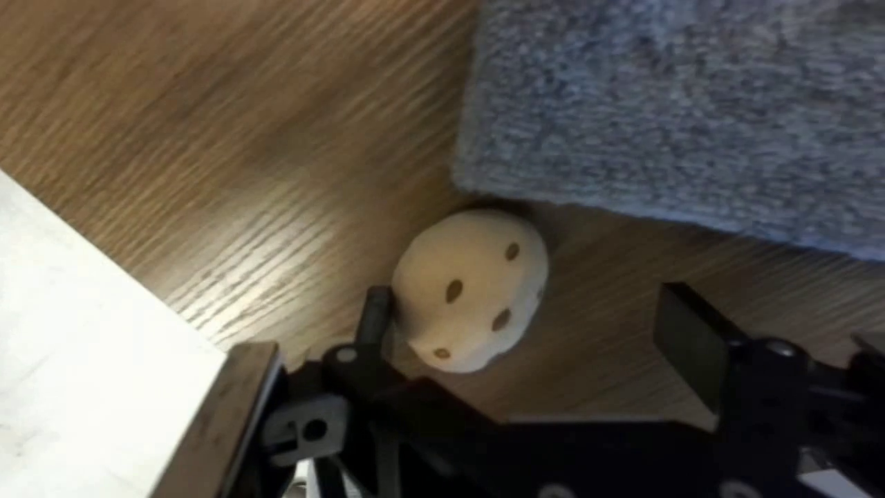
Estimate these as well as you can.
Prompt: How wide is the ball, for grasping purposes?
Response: ~44 mm

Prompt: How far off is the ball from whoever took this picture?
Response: ~143 mm

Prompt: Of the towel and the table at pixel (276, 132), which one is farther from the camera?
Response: the table

